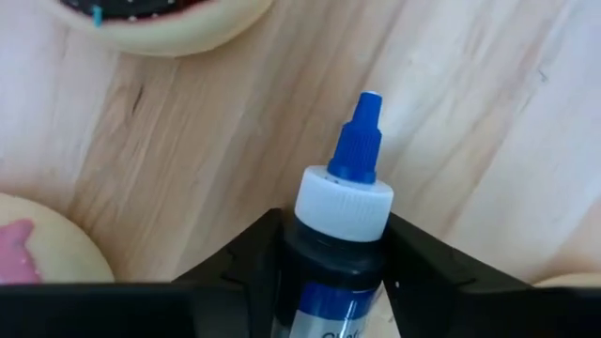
Which one's nearer, the blue bottle at column 340, row 202 or the spot at column 452, row 99? Answer in a sentence.
Answer: I'd say the blue bottle at column 340, row 202.
Find the depth of the spot at column 361, row 148. I need it in millimeters. Tell me briefly.
Answer: 86 mm or so.
between the spot at column 449, row 30 and the spot at column 411, row 323 which is further from camera
Tell me briefly.
Answer: Looks like the spot at column 449, row 30.
How far is the spot at column 474, row 142 from where the picture was taken? I need it in millimeters. Answer in a sentence.
Answer: It's 109 mm away.
Compute the depth of the spot at column 30, row 132 in camera coordinates. I need it in millimeters. Answer in a sentence.
Answer: It's roughly 106 mm from the lens.
what is distance of the spot at column 292, row 210 to the camera
I need it in millimeters. Tell me briefly.
Answer: Roughly 113 mm from the viewpoint.
Between the blue bottle at column 340, row 202 and the spot at column 30, row 132, how far is it? I need it in millimeters. Answer in a sentence.
Answer: It's about 110 mm.
